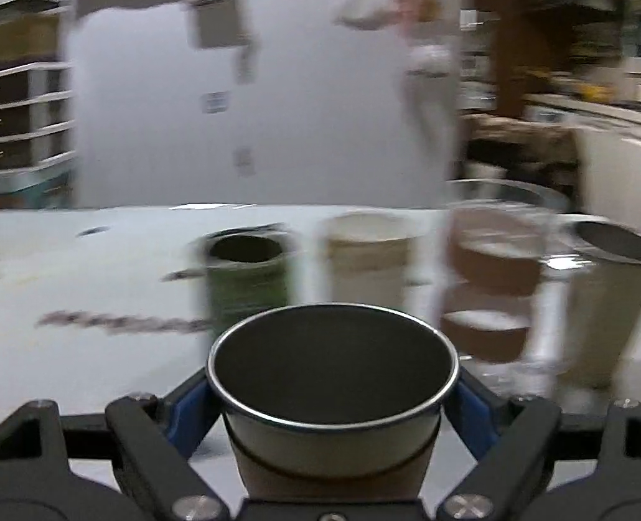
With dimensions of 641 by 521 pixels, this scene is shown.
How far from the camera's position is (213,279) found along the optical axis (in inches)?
11.31

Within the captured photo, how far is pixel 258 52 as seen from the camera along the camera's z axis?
44.77 inches

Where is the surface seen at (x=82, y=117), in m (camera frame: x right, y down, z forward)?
(-0.713, -0.423, 1.209)

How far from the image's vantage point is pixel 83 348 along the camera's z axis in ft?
1.083

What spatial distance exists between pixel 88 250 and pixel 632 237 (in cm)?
56.4

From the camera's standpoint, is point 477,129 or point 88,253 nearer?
point 88,253

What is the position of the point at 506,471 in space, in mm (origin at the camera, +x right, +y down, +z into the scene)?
(29, 33, 63)

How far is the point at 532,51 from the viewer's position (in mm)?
2899

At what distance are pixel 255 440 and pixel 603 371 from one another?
0.266 metres

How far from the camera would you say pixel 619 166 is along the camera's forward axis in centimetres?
185.8

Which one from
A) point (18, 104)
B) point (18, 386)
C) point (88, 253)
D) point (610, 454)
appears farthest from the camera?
point (18, 104)

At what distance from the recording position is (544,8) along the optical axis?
2.549m

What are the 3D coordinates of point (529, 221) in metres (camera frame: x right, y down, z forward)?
(0.119, -0.022, 0.246)

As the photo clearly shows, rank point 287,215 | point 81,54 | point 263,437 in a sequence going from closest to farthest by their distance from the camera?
point 263,437 < point 287,215 < point 81,54

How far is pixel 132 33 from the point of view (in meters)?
1.113

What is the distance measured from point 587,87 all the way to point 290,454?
2966 millimetres

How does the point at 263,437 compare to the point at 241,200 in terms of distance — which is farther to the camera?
the point at 241,200

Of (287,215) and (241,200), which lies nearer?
(287,215)

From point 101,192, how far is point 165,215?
79.0 cm

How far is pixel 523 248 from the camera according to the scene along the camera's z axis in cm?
24.4

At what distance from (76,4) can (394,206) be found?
112.1 cm

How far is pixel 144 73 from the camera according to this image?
3.810 ft

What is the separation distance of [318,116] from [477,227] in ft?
3.334
